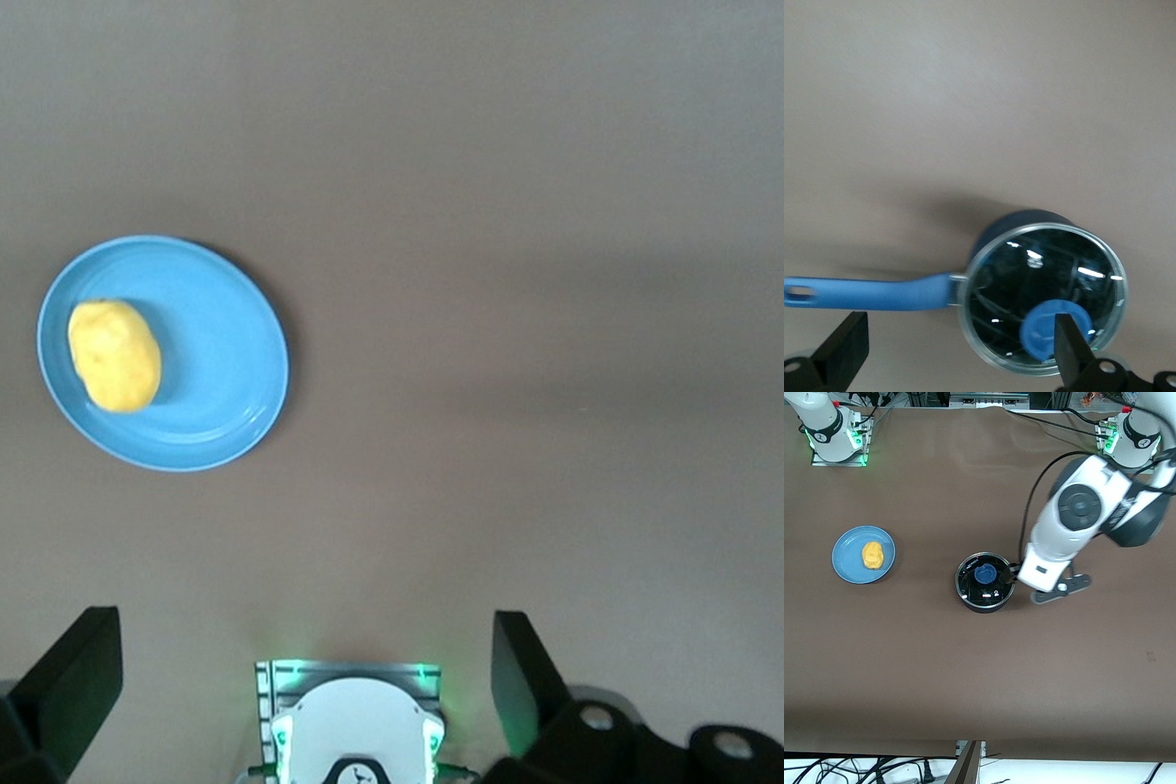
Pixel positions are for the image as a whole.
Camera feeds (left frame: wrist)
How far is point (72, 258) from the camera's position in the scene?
18.65 inches

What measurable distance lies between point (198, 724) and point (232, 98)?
626 millimetres

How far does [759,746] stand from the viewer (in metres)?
0.098

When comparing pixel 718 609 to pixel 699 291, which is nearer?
pixel 699 291

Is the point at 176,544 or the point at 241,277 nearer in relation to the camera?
the point at 241,277

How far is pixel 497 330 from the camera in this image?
50.3 cm

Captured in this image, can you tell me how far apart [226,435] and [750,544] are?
47.8cm

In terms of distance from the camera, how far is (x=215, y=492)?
1.829 ft

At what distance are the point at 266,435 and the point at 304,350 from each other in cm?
8.4

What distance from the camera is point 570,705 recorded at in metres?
0.113

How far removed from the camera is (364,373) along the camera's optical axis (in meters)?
0.515

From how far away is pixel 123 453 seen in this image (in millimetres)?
521

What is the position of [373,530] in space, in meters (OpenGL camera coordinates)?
(-0.018, -0.126, -0.576)

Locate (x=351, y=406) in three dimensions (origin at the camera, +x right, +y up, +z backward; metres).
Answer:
(-0.034, -0.012, -0.526)

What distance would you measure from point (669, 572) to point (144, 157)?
0.573 m

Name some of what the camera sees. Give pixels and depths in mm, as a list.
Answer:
- potato [115, 356]: 453 mm
- plate [222, 376]: 510 mm

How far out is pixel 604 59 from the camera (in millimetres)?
429

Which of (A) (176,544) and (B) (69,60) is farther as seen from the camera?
(A) (176,544)
